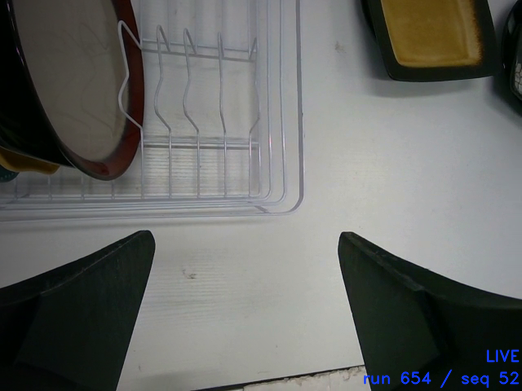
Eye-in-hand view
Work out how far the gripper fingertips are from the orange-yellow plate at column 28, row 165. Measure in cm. 18.3 centimetres.
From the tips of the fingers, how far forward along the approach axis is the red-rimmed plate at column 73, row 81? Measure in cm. 13.6 centimetres.
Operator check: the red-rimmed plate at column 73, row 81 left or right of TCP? Left.
